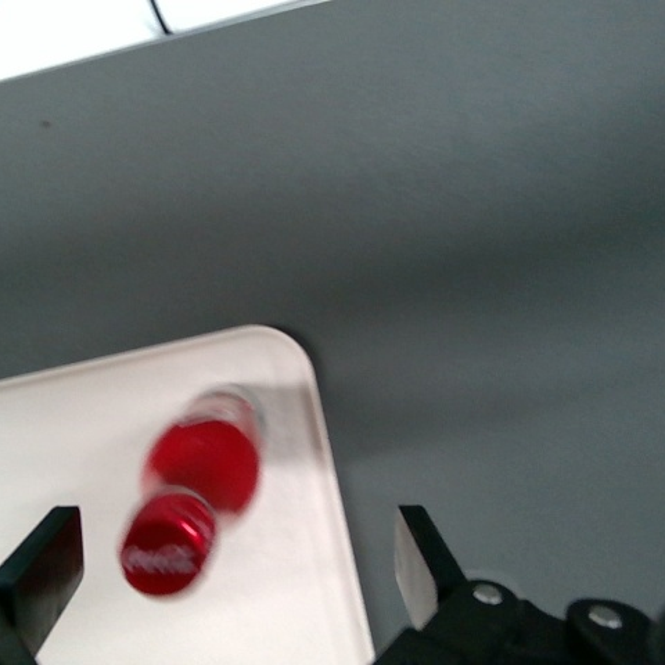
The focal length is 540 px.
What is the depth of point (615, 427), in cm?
33.6
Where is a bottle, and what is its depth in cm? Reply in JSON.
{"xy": [184, 506], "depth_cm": 17.6}
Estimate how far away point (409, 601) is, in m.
0.125
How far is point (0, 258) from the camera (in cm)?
33.3
